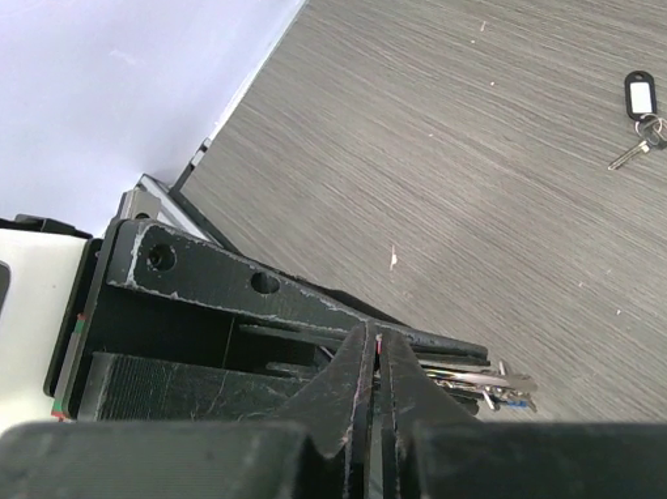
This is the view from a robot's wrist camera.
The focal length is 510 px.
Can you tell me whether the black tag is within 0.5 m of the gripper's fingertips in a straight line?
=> yep
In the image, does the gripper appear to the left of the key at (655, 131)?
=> yep
